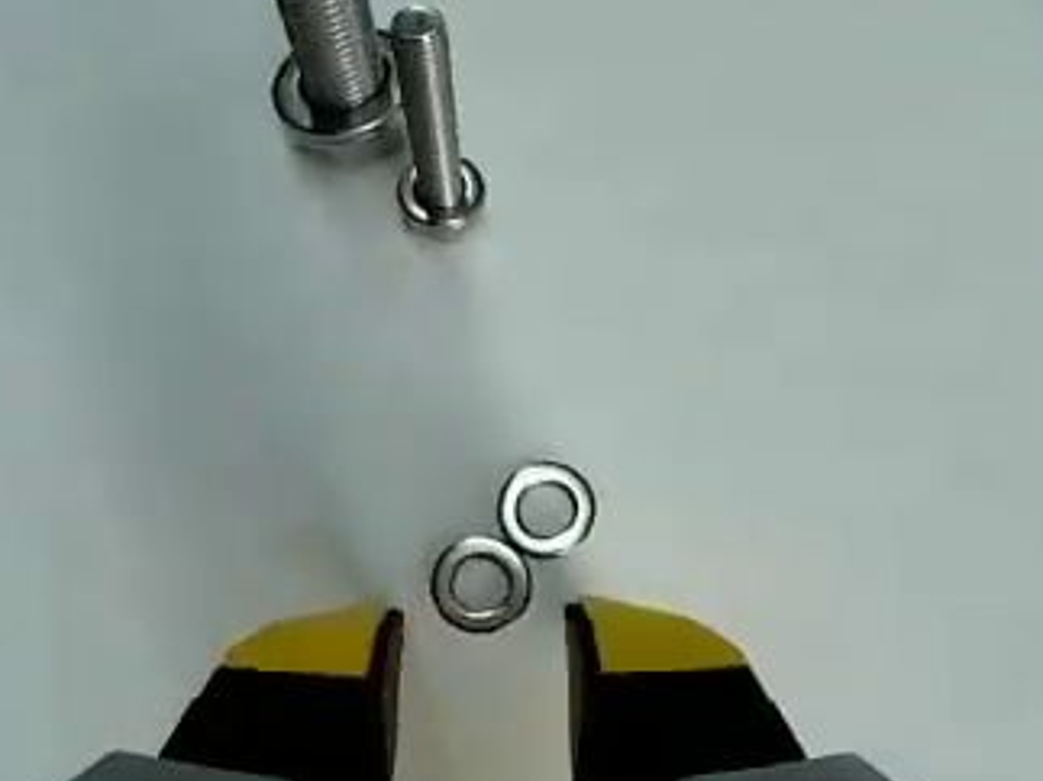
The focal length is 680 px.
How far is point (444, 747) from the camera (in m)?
0.115
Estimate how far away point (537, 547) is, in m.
0.131
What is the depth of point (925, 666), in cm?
11.1
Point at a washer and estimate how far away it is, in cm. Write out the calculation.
Location: (547, 472)
Edges: (498, 509), (595, 509)
Size in the image = 595 - 498 = 97 px
True size ≈ 2.0 cm
Distance from the camera = focal length · true size / size in the image = 680 · 2.0 / 97 = 14.0 cm
